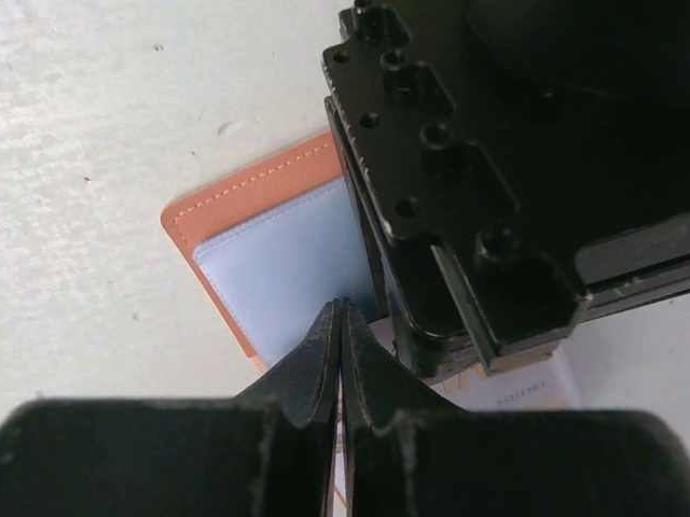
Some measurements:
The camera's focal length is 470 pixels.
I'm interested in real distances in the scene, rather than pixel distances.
A straight line from the spot at column 376, row 207 to the spot at column 380, row 207 would be 0.1 cm long.
Of the spot at column 350, row 196 and the spot at column 380, row 207, the more distant from the viewpoint is the spot at column 350, row 196.
Taking depth into account, the spot at column 329, row 65 and the spot at column 17, row 248 are 11.2 cm apart.
Between the spot at column 350, row 196 and the spot at column 621, row 430, the distance is 11.0 cm.
The spot at column 621, row 430 appears at a camera distance of 3.2 cm.
The spot at column 640, row 242 appears at a camera distance of 6.1 cm.
